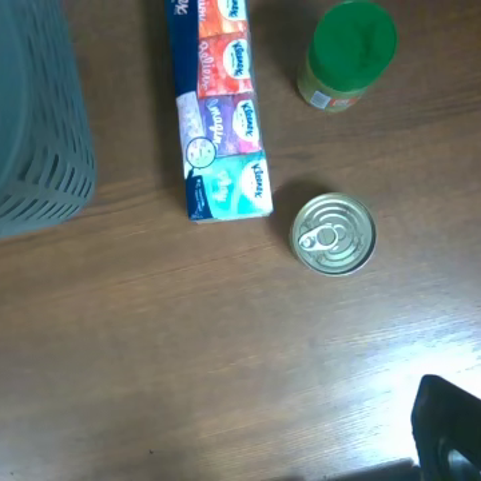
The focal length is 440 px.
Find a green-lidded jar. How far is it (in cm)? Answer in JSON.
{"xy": [350, 54], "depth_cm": 34.8}
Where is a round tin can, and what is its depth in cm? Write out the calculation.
Position in the image: (333, 234)
Endpoints: (297, 215), (372, 253)
Apparent span = √((372 - 297)² + (253 - 215)²) = 84 px
Real span ≈ 7.6 cm
Distance from the camera = focal length × real span / apparent span = 440 × 7.6 / 84 = 39.8 cm
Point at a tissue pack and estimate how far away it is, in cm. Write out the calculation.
Position in the image: (221, 114)
Endpoints: (178, 112), (255, 104)
Apparent span = √((255 - 178)² + (112 - 104)²) = 77 px
Real span ≈ 6.8 cm
Distance from the camera = focal length × real span / apparent span = 440 × 6.8 / 77 = 38.9 cm
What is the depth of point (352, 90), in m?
0.365
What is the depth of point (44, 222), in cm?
36.2
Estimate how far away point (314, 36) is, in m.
0.350
